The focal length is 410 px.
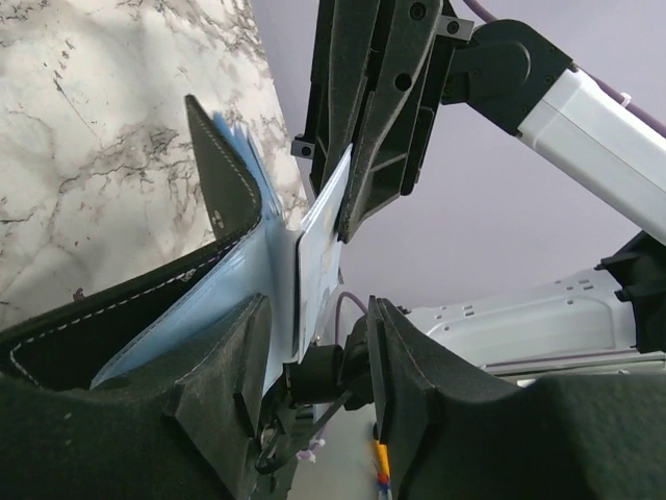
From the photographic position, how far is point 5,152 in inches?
7.75

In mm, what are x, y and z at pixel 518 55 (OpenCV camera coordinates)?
(114, -125, 254)

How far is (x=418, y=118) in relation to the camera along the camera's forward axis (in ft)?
0.731

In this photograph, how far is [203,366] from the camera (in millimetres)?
86

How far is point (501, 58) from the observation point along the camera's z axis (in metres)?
0.256

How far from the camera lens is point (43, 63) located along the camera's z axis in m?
0.225

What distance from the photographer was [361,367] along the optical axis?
39.8 centimetres

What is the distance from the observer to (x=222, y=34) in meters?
0.454

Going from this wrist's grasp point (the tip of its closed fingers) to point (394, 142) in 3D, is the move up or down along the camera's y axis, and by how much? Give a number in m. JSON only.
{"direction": "up", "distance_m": 0.080}

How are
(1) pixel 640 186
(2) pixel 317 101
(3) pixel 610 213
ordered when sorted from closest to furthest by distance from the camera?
(2) pixel 317 101 → (1) pixel 640 186 → (3) pixel 610 213

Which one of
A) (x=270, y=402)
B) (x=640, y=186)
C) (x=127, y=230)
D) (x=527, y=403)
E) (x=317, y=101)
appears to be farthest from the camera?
(x=270, y=402)

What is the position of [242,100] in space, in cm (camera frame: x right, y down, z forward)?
(-11.0, -18.2, 47.8)

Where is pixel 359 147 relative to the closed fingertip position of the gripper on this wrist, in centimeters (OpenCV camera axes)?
(1.7, -6.7, 3.3)

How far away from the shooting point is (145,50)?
0.314m

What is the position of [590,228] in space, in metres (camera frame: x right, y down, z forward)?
(0.397, -0.041, 0.632)

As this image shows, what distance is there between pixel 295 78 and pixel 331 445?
535mm

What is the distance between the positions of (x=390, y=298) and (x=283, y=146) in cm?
33.5

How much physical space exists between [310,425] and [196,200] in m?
0.280

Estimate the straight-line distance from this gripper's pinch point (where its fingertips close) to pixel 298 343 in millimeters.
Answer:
38

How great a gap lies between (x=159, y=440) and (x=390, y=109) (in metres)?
0.164

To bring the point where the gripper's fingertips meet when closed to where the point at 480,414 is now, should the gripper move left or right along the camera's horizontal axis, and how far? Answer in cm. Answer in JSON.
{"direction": "right", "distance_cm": 2.3}

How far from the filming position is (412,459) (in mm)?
78

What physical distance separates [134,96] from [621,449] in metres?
0.340

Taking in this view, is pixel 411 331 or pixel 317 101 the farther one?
pixel 317 101

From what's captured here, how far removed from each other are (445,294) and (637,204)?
0.442 m
